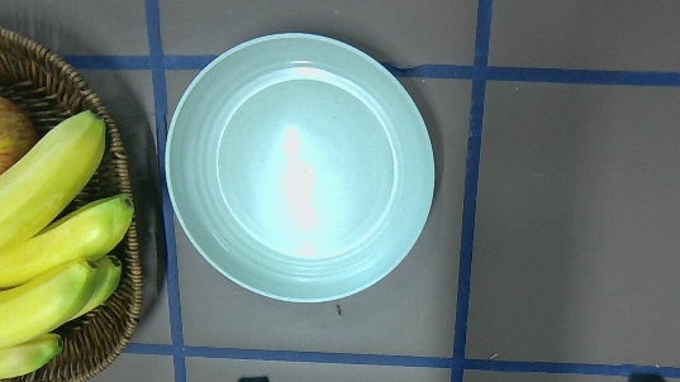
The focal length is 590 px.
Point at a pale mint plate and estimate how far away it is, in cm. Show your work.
Location: (300, 162)
Edges: (166, 167), (433, 167)
Size in the image = 433 − 166 = 267 px
Real size ≈ 19.6 cm
Depth = focal length × real size ÷ size in the image = 590 × 19.6 ÷ 267 = 43.3 cm
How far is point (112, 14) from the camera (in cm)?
42.9
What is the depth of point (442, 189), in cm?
45.9
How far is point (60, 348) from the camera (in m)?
0.461
